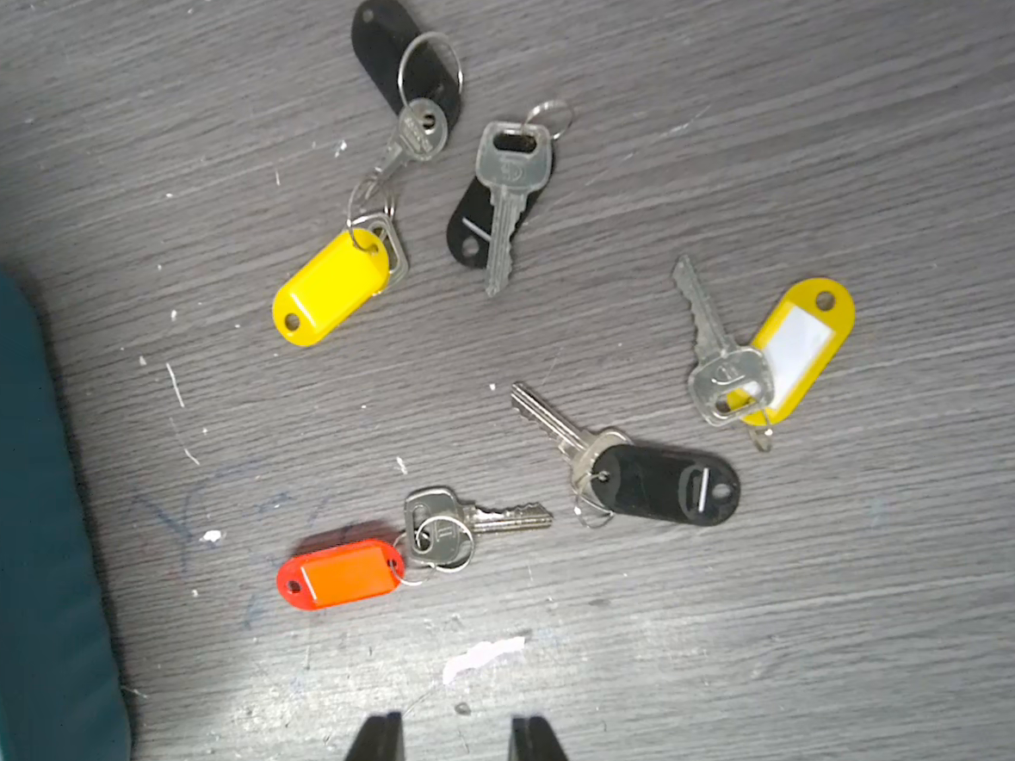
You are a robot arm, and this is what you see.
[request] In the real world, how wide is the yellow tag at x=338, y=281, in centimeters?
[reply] That'd be about 2.2 centimeters.
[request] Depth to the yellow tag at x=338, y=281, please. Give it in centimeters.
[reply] About 20.4 centimeters from the camera.
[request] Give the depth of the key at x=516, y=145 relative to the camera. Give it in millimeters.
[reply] 199 millimeters from the camera.
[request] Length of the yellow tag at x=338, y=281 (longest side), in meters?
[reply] Best guess, 0.049 meters.
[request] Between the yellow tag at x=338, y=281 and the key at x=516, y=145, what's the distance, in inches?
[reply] The distance is about 3.0 inches.
